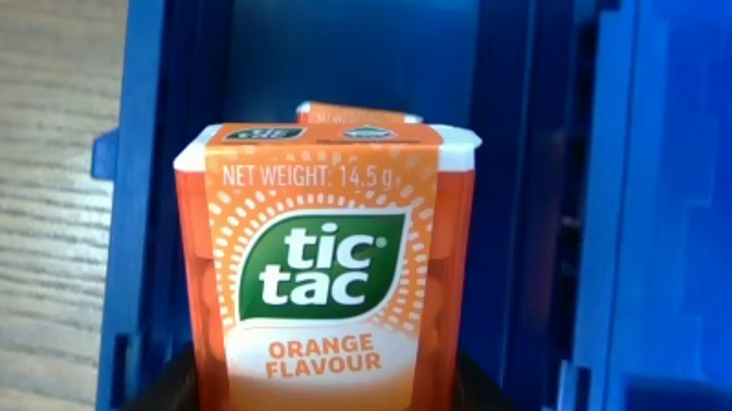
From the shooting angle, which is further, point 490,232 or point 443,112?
point 443,112

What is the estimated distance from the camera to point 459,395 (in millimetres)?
83

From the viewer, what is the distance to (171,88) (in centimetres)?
11.9

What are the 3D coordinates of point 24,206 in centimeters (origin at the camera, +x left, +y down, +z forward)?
(11.4, 0.1, 19.0)

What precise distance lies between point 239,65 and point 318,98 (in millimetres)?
28

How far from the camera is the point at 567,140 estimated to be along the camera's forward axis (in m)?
0.13

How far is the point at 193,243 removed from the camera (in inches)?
2.97

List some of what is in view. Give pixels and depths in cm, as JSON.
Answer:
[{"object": "orange box", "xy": [331, 272], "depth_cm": 7.6}]

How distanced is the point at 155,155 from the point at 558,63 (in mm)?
92

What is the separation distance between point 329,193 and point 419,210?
0.01 meters

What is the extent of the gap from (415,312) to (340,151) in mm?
23

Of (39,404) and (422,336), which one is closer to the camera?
(422,336)

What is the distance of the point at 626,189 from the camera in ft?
0.40

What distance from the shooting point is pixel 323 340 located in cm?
7.8

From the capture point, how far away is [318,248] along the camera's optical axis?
75 mm

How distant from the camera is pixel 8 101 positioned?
187 millimetres

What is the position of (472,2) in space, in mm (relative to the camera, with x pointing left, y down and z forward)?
(-35, -68, 198)

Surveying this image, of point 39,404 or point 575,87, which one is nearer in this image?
point 575,87
